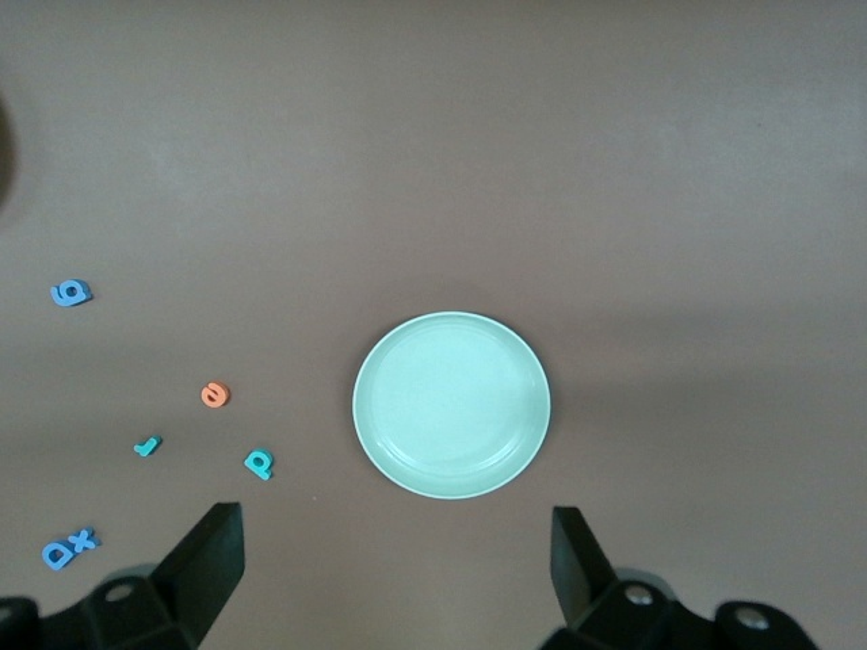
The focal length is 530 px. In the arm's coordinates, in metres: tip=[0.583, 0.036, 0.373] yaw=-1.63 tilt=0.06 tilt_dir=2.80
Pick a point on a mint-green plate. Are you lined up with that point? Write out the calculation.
Mint-green plate: pixel (453, 398)
Spot straight below the gripper: (428, 325)
Offset right in the picture ≈ 0.025 m
Offset up in the picture ≈ -0.080 m
Picture right, in the arm's axes = (cos(yaw), sin(yaw)) = (cos(-1.63), sin(-1.63)) = (-0.059, -0.998)
Picture up, in the arm's axes = (-sin(yaw), cos(yaw)) = (0.998, -0.059)
Move = offset right × picture right + offset up × picture up = 0.025 × (-0.059, -0.998) + (-0.080) × (0.998, -0.059) = (-0.081, -0.020) m
New position = tip + move = (0.583, 0.036) + (-0.081, -0.020) = (0.502, 0.016) m
Length of the move = √((-0.081)² + (-0.020)²) = 0.083 m
Lined up (within 0.02 m)? 0.083 ≥ 0.02, so no
